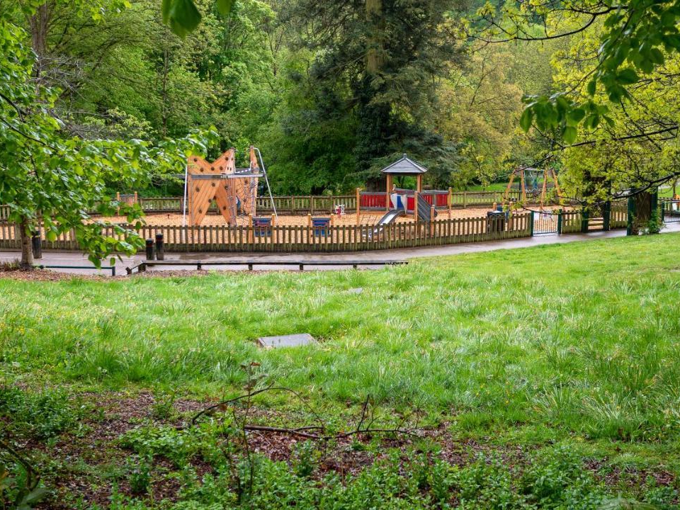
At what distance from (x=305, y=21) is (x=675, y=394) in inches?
1324

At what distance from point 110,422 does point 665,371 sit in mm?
5377

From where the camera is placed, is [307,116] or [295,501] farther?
[307,116]

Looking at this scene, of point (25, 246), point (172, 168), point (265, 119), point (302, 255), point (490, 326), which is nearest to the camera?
point (172, 168)

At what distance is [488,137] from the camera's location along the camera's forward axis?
43608 mm

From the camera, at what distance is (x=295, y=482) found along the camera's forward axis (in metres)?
4.48

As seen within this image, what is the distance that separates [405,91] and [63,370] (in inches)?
1182

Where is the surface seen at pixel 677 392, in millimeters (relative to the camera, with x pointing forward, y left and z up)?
(6100, -3146, -1278)

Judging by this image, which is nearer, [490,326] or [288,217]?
[490,326]

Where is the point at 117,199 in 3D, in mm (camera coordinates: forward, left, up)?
(7164, 2354, 589)

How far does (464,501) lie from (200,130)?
4783mm

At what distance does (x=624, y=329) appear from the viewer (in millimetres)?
8644

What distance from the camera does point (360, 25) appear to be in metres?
33.9

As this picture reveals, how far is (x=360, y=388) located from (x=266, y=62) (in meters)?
49.0

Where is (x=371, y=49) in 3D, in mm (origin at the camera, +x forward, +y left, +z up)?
(35055, -1665, 10784)

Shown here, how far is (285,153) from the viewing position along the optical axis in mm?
41890

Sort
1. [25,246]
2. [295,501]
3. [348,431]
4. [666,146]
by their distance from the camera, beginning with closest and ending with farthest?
[295,501] → [348,431] → [666,146] → [25,246]

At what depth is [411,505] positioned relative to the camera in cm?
414

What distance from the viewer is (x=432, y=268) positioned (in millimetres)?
15807

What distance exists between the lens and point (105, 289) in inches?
554

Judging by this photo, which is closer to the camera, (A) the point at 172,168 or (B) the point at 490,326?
(A) the point at 172,168

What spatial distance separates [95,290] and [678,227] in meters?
25.1

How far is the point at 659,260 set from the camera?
58.1 ft
